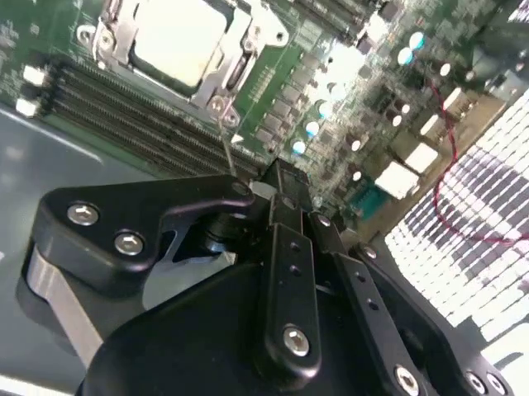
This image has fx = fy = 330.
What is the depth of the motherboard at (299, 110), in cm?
19.3
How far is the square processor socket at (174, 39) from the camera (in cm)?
17.9
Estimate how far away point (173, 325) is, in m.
0.063
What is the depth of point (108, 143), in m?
0.216
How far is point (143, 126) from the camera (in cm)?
21.0
